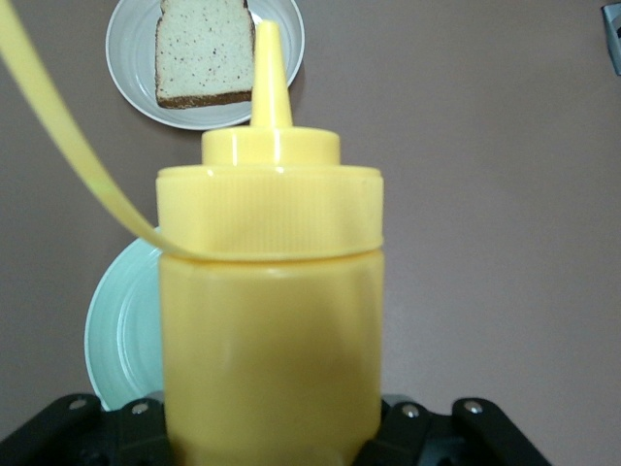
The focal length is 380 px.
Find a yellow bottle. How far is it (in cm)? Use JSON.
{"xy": [273, 320], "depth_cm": 8.2}
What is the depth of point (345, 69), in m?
0.396
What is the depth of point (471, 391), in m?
0.337
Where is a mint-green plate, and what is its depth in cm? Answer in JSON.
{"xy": [121, 335], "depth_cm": 32.9}
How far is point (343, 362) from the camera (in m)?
0.089
